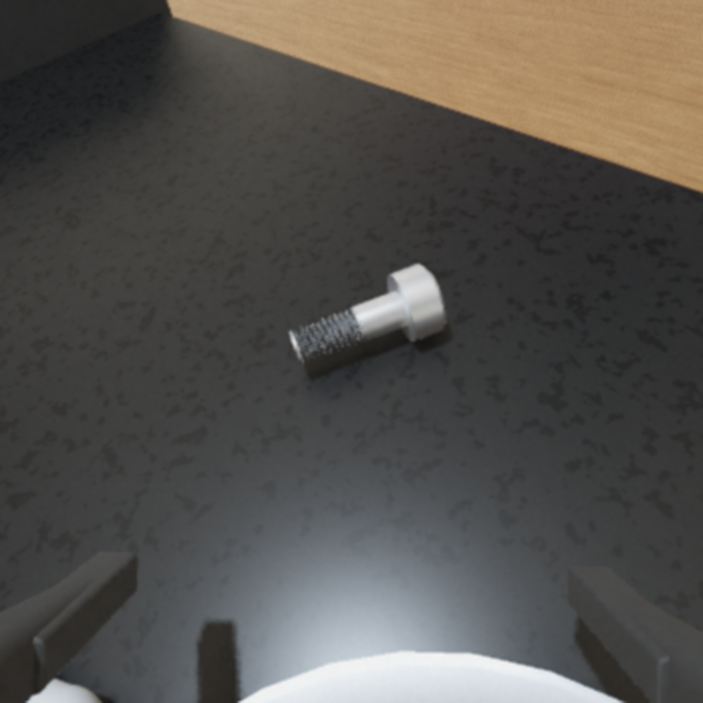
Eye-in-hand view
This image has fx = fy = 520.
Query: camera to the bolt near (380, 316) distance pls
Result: roughly 213 mm
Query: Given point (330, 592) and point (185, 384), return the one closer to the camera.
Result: point (330, 592)
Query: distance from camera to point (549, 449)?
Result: roughly 188 mm
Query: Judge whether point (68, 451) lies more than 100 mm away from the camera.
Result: yes
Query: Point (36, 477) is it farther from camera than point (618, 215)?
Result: no
